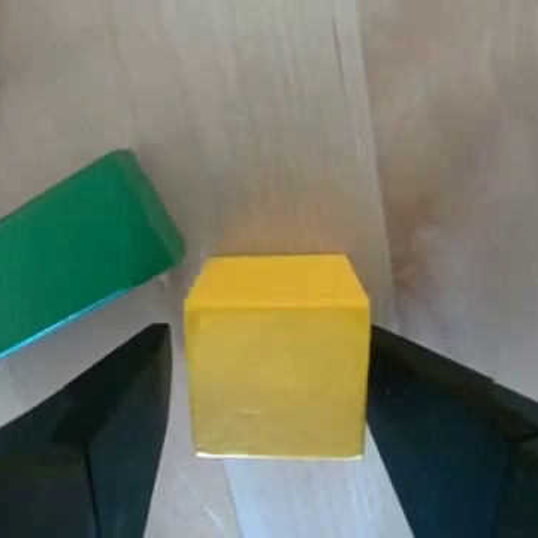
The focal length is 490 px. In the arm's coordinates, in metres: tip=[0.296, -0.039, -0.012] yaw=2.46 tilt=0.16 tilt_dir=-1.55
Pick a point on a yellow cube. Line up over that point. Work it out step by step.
Yellow cube: at (277, 351)
Spot straight below the gripper: (269, 347)
Error right in the picture ≈ 0.001 m
Error up in the picture ≈ 0.011 m
Picture right, in the arm's axes = (cos(yaw), sin(yaw)) = (cos(2.46), sin(2.46)) = (-0.777, 0.630)
Picture up, in the arm's axes = (-sin(yaw), cos(yaw)) = (-0.630, -0.777)
Move = error right × picture right + error up × picture up = 0.001 × (-0.777, 0.630) + 0.011 × (-0.630, -0.777) = (-0.008, -0.008) m
Target = tip + move = (0.296, -0.039) + (-0.008, -0.008) = (0.288, -0.047) m
Length of the move = √((-0.008)² + (-0.008)²) = 0.011 m
Lined up before the move (within 0.02 m)? 0.011 < 0.02, so yes
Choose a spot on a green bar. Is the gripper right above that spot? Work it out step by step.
Green bar: at (8, 320)
Spot straight below the gripper: (269, 347)
Error right in the picture ≈ -0.053 m
Error up in the picture ≈ 0.010 m
Picture right, in the arm's axes = (cos(yaw), sin(yaw)) = (cos(2.46), sin(2.46)) = (-0.777, 0.630)
Picture up, in the arm's axes = (-sin(yaw), cos(yaw)) = (-0.630, -0.777)
Move = error right × picture right + error up × picture up = -0.053 × (-0.777, 0.630) + 0.010 × (-0.630, -0.777) = (0.035, -0.041) m
Target = tip + move = (0.296, -0.039) + (0.035, -0.041) = (0.331, -0.080) m
Length of the move = √(0.035² + (-0.041)²) = 0.054 m
Lined up (within 0.02 m)? 0.054 ≥ 0.02, so no
